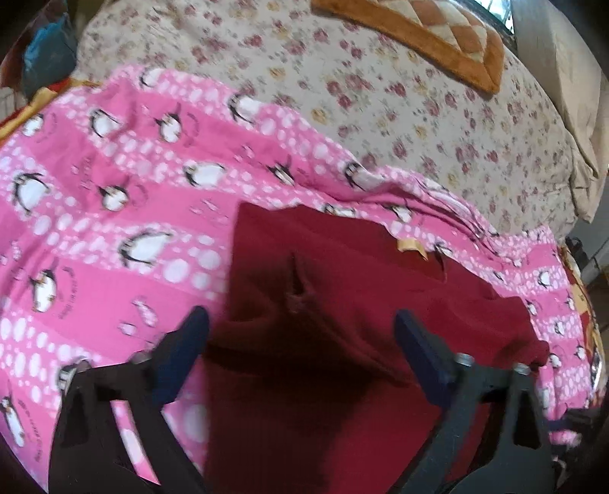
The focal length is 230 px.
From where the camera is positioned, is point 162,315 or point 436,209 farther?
point 436,209

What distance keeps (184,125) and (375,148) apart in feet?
0.943

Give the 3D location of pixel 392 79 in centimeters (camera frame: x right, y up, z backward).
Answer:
(14.9, 27.9, -29.1)

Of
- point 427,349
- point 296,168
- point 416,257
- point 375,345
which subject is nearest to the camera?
point 427,349

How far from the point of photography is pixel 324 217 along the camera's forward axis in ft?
0.852

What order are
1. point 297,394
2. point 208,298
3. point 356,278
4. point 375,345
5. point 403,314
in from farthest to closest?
point 356,278, point 208,298, point 375,345, point 297,394, point 403,314

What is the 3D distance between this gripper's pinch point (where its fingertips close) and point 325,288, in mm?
41

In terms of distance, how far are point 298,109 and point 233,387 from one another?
0.351 m

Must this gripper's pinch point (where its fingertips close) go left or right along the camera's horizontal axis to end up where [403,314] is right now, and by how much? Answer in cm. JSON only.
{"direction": "right", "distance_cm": 4.8}

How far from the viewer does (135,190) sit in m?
0.225

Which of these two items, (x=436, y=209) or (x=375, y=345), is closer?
(x=375, y=345)

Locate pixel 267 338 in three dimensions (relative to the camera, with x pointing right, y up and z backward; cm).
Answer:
(-2.1, -5.3, -13.2)

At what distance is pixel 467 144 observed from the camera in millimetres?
333

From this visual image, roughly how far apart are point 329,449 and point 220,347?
0.094 meters

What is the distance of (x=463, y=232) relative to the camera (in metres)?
0.362

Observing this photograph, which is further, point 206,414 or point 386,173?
point 386,173

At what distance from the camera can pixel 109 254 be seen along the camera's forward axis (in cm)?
16.1

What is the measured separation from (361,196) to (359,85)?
0.184m

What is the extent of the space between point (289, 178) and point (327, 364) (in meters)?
0.268

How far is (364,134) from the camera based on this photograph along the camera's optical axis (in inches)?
12.63

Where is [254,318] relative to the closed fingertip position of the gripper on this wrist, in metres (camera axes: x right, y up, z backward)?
(-0.029, -0.009, -0.011)

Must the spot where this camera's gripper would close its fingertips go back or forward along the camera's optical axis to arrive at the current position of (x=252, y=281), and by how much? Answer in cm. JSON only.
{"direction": "forward", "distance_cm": 3.5}

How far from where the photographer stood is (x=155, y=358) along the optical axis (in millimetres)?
66

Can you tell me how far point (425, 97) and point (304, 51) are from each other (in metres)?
0.220

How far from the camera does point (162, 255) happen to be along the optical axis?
6.80 inches

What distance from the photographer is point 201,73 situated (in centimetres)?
27.9

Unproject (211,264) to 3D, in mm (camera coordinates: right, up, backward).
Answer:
(-76, -13, -187)
